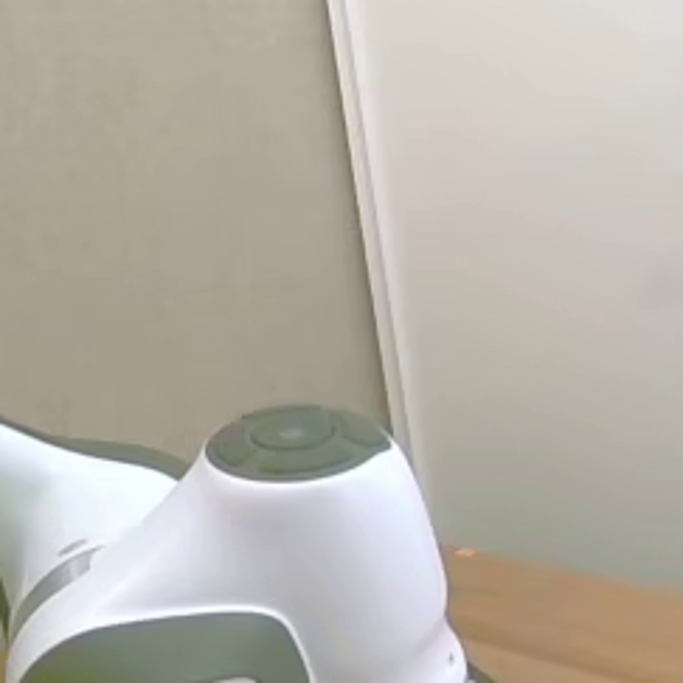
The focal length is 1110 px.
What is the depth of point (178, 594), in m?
0.406
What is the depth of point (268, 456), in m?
0.412
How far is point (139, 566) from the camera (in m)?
0.410
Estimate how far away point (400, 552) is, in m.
0.428
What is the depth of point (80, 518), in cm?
46.8
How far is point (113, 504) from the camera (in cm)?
47.4
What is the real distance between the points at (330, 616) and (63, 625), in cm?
9.7
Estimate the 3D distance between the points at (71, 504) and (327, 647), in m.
0.140
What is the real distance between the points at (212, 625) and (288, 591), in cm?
3.0
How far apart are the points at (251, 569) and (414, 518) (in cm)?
6.7
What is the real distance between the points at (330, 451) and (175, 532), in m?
0.065
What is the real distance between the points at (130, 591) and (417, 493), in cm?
11.6
